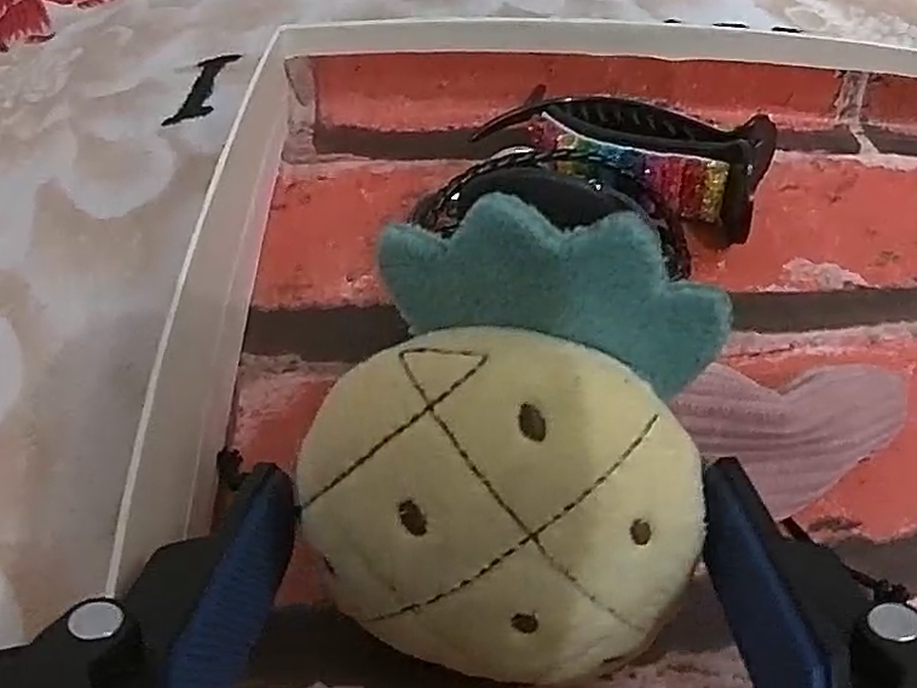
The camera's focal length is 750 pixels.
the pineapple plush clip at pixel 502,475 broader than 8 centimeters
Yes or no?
No.
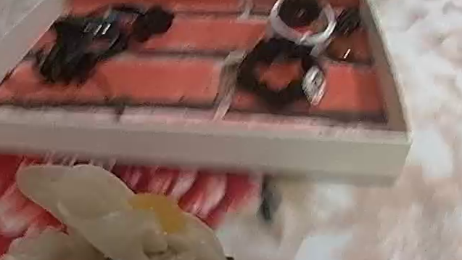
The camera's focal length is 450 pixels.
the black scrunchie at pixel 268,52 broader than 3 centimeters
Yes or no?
Yes.
